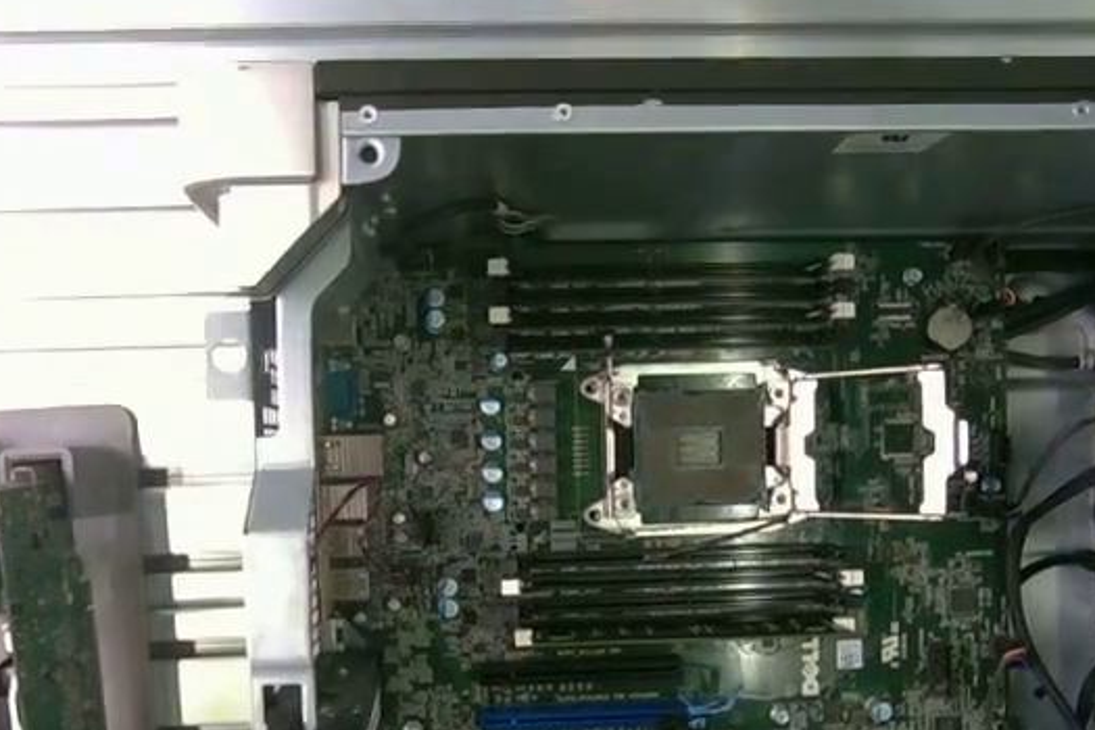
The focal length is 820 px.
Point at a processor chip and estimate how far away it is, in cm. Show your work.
Pixel: (701, 449)
Endpoints: (635, 452), (764, 452)
Size in the image = 764 − 635 = 129 px
Actual size ≈ 5.7 cm
Depth = focal length × actual size / size in the image = 820 × 5.7 / 129 = 36.2 cm
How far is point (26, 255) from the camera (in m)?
0.369
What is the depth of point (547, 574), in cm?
35.8
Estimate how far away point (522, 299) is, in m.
0.349
